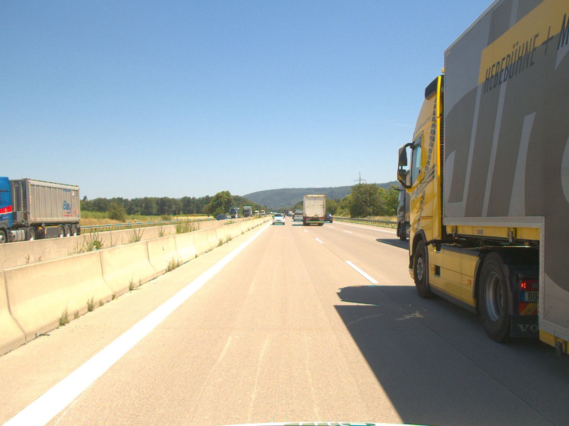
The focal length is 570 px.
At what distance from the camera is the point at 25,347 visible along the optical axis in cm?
655

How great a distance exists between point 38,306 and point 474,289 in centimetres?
581

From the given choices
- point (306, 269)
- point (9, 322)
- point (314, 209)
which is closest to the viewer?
point (9, 322)

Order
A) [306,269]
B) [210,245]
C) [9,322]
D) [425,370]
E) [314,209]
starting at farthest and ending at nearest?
[314,209] > [210,245] > [306,269] > [9,322] > [425,370]

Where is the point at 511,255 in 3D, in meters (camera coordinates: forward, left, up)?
(7.53, -3.01, -0.54)

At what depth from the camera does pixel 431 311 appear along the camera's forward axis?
8.99m

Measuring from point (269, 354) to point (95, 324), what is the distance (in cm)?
292

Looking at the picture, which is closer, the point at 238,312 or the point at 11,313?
the point at 11,313

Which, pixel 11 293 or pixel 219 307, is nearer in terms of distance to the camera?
pixel 11 293

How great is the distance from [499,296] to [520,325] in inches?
29.0

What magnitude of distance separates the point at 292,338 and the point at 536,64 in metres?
4.04

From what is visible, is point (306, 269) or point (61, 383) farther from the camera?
point (306, 269)

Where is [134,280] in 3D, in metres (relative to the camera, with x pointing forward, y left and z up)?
(11.61, 3.01, -1.31)

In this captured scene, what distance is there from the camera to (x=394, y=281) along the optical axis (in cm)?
1306

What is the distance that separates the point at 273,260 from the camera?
1876cm

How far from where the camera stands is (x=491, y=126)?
7.19 m

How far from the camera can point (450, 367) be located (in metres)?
5.73

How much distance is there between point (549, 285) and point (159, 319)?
526 cm

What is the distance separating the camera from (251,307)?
9376 mm

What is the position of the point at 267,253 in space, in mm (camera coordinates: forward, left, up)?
(21913, 632, -1462)

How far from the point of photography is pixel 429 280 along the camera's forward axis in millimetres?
10280

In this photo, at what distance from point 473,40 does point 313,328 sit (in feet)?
14.4

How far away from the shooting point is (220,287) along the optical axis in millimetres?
11802
